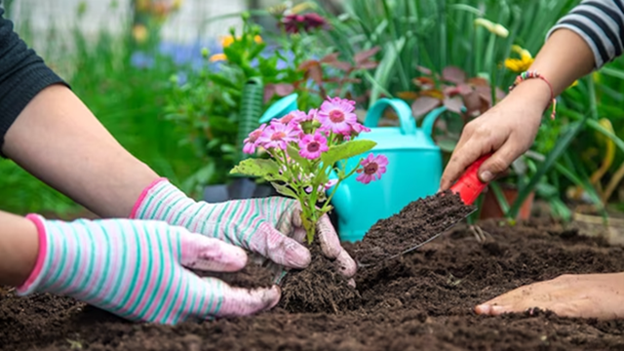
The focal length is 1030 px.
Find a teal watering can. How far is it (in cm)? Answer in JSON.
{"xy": [399, 175], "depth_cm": 116.4}
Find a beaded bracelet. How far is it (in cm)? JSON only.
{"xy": [538, 76], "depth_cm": 105.7}
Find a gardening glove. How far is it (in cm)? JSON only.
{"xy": [140, 269], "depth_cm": 80.4}
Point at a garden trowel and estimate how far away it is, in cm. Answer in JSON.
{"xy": [466, 195], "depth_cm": 99.2}
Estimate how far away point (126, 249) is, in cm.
80.3
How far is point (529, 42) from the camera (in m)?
1.419
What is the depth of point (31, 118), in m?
0.936
